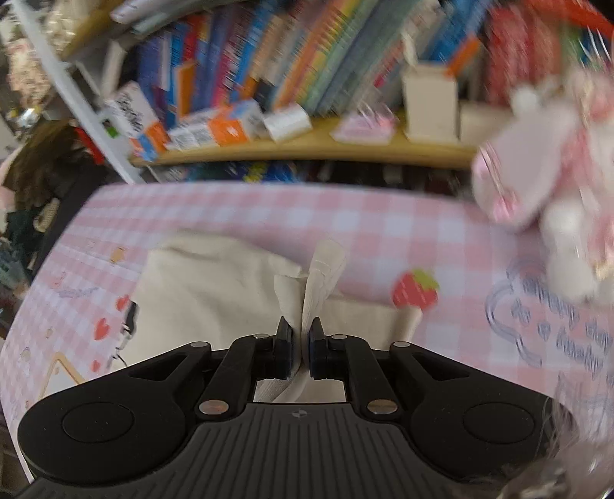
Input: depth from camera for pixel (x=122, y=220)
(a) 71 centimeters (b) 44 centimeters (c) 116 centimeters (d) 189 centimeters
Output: b
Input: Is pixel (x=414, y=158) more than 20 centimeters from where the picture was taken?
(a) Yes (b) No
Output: a
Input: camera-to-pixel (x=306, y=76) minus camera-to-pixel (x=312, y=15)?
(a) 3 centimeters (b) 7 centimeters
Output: b
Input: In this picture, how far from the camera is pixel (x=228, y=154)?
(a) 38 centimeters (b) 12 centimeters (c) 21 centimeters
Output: a
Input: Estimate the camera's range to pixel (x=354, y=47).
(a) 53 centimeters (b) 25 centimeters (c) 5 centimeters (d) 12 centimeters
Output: b
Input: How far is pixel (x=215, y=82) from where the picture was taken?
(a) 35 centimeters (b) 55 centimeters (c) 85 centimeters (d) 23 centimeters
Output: a
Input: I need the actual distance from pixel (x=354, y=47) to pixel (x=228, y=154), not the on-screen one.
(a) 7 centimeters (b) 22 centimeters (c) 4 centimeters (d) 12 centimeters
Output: b
